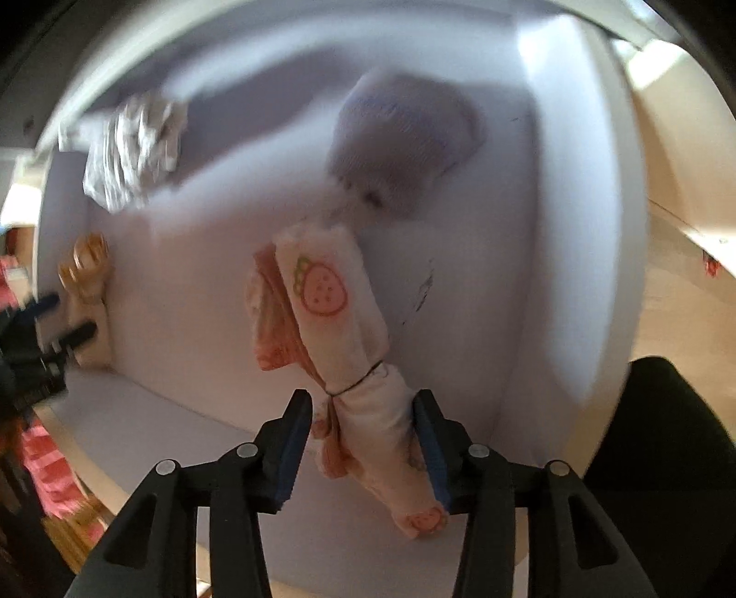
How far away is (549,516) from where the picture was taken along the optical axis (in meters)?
0.049

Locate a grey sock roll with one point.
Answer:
(405, 143)

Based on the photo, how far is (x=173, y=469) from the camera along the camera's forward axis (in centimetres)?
6.2

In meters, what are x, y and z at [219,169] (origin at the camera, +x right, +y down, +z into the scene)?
(-0.112, -0.114, 0.176)

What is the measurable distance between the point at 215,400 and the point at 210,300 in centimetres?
8.8

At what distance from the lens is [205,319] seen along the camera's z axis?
0.202 m

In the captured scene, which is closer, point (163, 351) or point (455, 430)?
point (455, 430)

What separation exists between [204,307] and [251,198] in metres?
0.093

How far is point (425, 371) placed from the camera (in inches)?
6.80

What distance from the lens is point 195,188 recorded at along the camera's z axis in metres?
0.183

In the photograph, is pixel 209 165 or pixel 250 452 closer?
pixel 250 452

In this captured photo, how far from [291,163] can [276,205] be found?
0.032m

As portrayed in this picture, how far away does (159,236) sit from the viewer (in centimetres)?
19.8

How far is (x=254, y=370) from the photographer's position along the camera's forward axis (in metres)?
0.199

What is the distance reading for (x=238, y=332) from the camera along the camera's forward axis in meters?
0.197

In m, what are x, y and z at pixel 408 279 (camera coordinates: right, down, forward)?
(0.026, -0.022, 0.164)

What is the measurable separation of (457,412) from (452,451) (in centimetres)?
10.3

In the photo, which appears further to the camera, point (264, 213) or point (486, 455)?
point (264, 213)
